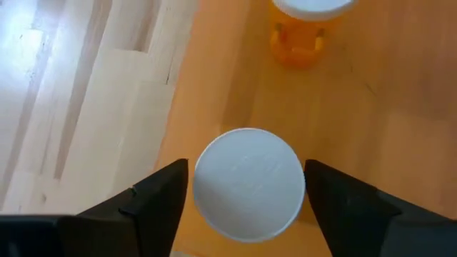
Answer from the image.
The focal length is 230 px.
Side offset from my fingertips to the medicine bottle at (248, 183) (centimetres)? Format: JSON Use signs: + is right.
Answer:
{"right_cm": -0.2}
